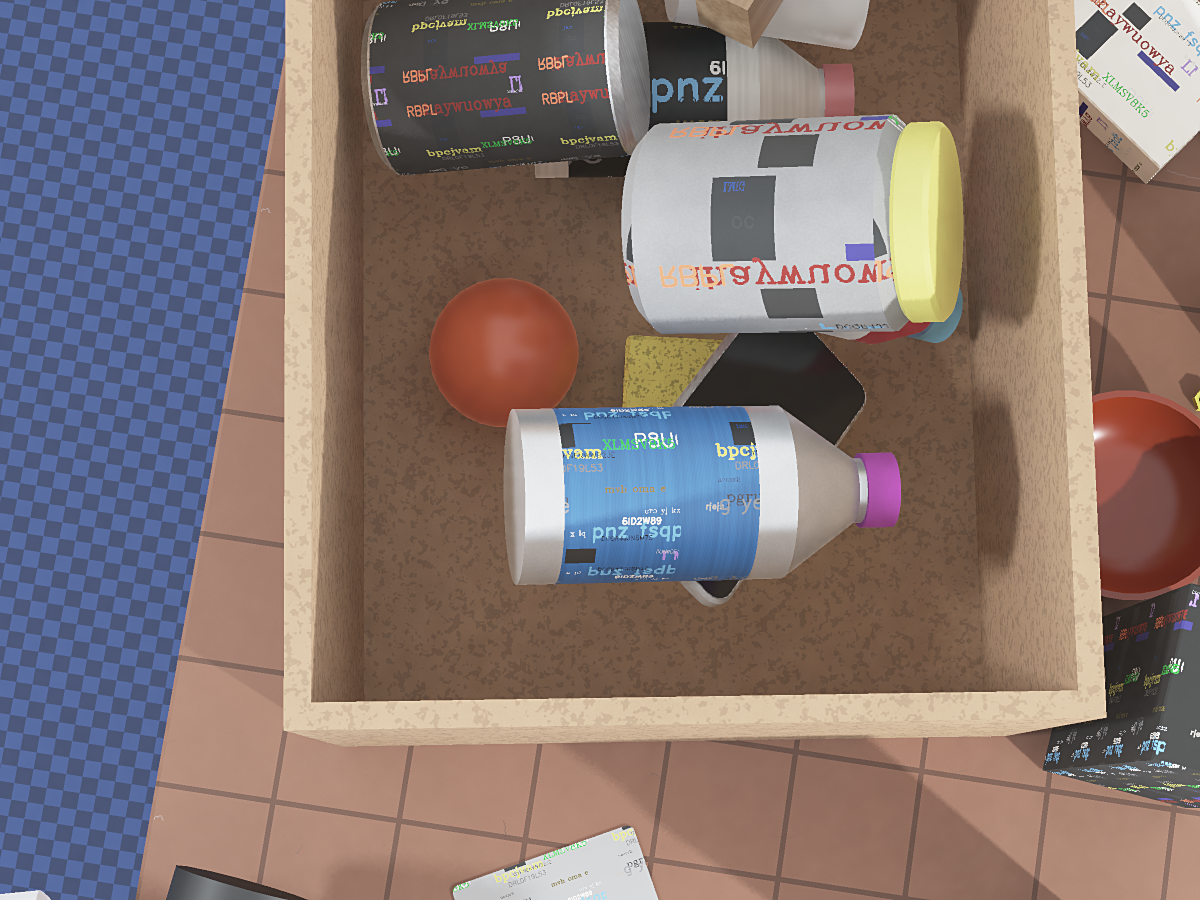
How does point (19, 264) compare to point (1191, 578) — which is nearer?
point (1191, 578)

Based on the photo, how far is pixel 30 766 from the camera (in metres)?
2.004

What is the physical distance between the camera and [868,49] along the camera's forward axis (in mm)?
1163

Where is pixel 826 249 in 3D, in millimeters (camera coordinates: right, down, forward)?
(86, -76, 938)

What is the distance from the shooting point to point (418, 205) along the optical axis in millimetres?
1151

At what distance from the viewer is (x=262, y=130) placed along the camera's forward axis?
2.081m

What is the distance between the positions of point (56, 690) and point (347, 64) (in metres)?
1.053

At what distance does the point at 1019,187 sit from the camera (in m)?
1.008

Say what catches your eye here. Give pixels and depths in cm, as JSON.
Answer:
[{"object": "bottle", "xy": [680, 493], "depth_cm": 94.4}, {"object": "ball", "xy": [503, 350], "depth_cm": 107.4}]

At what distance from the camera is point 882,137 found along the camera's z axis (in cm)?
94.4

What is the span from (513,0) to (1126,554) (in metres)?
0.376

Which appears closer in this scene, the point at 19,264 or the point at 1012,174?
the point at 1012,174

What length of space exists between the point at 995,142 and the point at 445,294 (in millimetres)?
262

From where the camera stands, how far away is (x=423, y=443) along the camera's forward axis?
3.724 ft

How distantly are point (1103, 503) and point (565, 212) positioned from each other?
0.282m

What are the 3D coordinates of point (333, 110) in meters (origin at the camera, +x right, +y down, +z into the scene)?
(-0.110, -0.140, 1.017)

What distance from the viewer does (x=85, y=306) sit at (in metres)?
2.059

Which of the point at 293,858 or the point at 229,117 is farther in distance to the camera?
the point at 229,117
